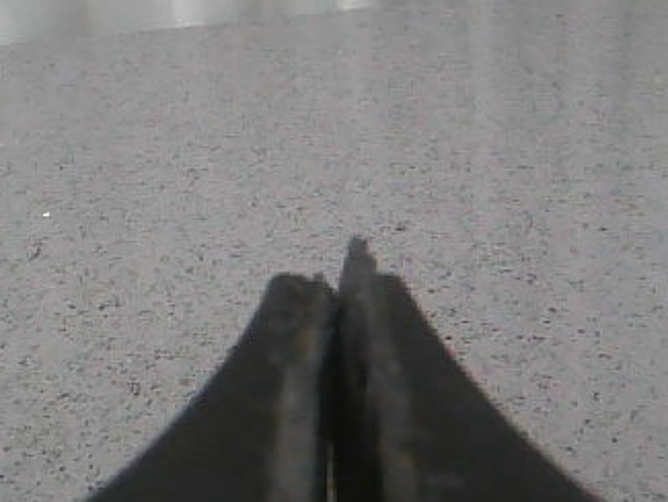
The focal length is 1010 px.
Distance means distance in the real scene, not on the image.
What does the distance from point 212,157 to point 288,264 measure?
12.8 cm

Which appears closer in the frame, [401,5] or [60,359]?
[60,359]

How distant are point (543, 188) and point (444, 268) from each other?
0.091 m

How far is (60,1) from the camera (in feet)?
2.559

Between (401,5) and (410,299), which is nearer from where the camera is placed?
(410,299)

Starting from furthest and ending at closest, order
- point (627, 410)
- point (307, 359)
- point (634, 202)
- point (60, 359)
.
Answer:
point (634, 202)
point (60, 359)
point (627, 410)
point (307, 359)

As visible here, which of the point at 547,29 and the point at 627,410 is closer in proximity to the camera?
the point at 627,410

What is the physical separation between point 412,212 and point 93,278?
0.527ft

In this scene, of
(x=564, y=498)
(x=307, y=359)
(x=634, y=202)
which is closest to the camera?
(x=564, y=498)

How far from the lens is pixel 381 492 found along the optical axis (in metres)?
0.083

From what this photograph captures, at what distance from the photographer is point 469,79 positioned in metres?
0.661

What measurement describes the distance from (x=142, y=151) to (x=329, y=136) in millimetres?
112

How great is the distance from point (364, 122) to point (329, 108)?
33 mm

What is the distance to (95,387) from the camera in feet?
1.379

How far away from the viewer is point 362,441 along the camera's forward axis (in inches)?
3.79

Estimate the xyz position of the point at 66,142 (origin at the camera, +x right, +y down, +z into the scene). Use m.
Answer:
(-0.164, -0.066, 0.617)

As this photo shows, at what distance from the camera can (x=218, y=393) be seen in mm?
92

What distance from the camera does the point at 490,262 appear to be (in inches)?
18.68

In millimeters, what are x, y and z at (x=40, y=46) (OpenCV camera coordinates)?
(-228, -158, 771)

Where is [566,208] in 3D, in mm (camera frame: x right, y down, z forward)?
(117, -21, 511)

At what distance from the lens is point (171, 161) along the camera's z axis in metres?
0.586

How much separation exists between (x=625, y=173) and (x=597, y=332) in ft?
0.461

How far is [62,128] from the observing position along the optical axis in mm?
638
